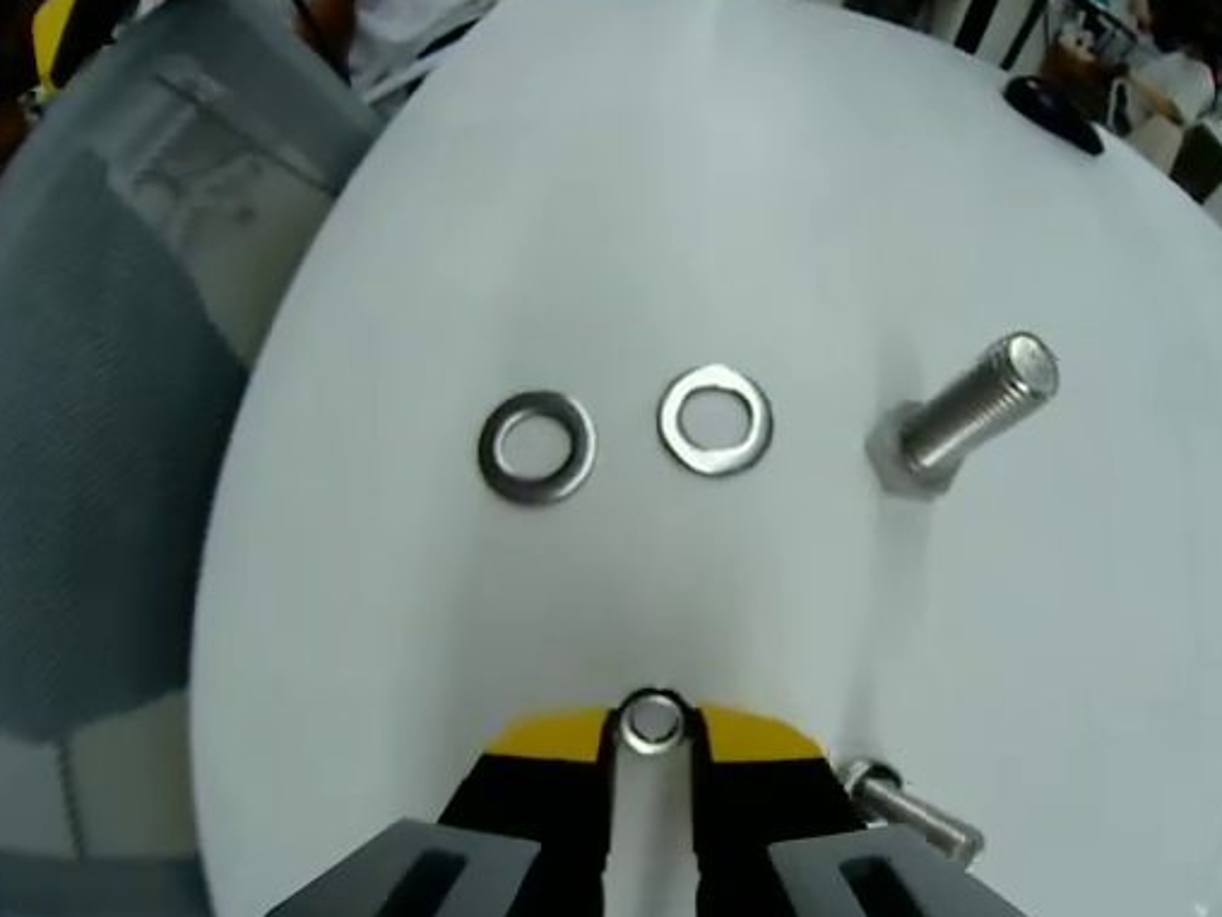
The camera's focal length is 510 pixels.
width of the inner washer at pixel (x=710, y=463) in scene: 3 cm
lens-to-small washer at pixel (x=530, y=489) distance: 15 cm
the small washer at pixel (x=530, y=489) width (real): 4 cm
